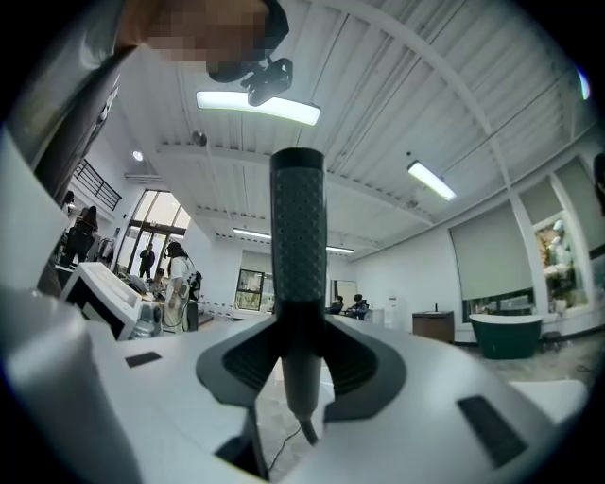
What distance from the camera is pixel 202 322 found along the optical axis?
2780 millimetres

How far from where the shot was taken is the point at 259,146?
160.4cm

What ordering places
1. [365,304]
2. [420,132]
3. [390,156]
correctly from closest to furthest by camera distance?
[420,132] → [390,156] → [365,304]

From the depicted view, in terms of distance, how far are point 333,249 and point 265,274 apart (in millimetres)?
2616

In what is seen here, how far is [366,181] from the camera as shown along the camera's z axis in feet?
6.793

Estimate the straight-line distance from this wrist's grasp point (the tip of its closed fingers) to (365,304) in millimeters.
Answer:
4181

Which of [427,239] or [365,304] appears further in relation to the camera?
[365,304]

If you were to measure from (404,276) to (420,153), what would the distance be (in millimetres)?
3040

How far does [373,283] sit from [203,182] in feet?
17.176

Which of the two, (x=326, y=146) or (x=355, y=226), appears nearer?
(x=326, y=146)

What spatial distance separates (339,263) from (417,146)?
15.408 ft

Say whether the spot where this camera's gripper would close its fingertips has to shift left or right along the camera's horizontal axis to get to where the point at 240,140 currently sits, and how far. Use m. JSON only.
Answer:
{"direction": "left", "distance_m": 0.814}

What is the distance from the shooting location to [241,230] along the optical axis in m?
3.392

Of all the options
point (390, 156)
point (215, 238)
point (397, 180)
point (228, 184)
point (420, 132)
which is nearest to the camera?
point (420, 132)

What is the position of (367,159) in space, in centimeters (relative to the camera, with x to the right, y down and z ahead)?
(84.9, -114.3, 167.7)

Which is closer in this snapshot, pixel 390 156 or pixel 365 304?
pixel 390 156

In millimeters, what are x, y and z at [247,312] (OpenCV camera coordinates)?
(-1853, 2229, 4170)

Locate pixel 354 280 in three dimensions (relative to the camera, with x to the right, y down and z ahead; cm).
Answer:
(193.1, 141.0, 520.8)

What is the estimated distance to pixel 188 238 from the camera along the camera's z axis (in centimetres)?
432.7

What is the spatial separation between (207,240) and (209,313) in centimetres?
248.9

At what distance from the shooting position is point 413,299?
9.507 feet

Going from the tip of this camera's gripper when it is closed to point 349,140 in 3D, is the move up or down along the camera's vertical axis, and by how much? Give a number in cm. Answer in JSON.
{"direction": "up", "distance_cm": 130.8}

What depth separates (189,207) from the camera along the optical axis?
2.720m

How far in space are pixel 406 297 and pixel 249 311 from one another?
4.647m

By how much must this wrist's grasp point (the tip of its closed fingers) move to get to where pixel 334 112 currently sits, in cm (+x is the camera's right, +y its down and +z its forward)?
(31.9, -144.2, 106.5)

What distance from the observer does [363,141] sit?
4.743ft

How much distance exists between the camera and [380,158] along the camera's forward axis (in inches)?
64.03
